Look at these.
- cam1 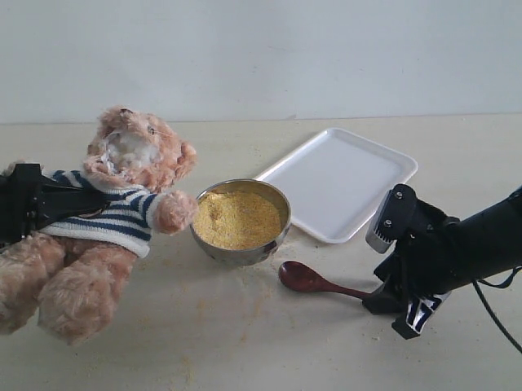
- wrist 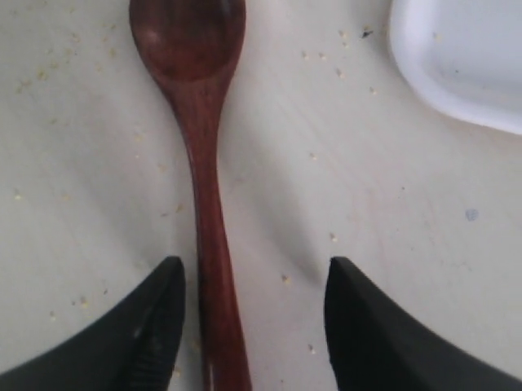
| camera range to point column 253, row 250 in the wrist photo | 14 cm |
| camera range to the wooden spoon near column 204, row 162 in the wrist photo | 14 cm |
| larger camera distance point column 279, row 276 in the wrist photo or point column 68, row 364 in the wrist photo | Point column 279, row 276 in the wrist photo |
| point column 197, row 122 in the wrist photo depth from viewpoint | 14 cm |
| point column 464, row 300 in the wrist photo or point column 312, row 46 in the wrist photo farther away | Point column 312, row 46 in the wrist photo |
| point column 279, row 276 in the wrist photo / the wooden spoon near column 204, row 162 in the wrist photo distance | 5 cm |
